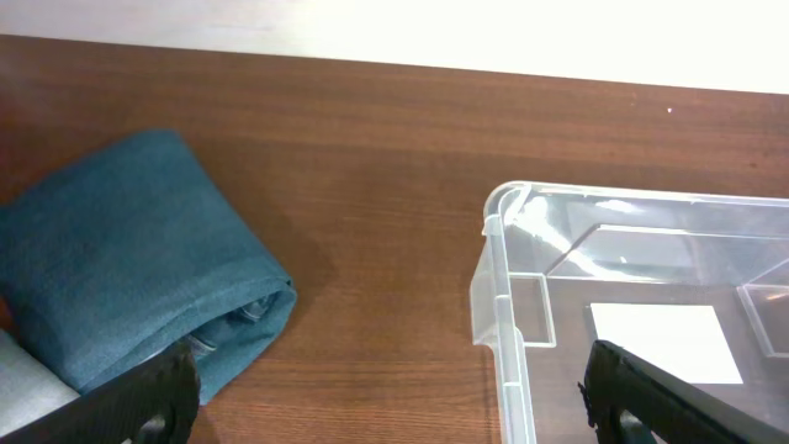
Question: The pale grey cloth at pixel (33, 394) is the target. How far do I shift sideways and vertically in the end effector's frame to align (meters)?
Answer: Shift 0.246 m to the left and 0.152 m down.

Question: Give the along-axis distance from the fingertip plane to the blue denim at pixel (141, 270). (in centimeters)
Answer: About 20.1 cm, forward only.

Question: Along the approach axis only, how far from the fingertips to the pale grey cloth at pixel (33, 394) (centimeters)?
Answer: 12.0 cm ahead.

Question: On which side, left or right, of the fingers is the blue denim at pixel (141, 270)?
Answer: My answer: left.

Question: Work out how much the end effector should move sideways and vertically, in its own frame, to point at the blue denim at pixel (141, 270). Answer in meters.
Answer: The alignment correction needed for the blue denim at pixel (141, 270) in the gripper's frame is 0.206 m to the left and 0.104 m down.

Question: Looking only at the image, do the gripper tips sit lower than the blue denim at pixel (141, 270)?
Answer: Yes.

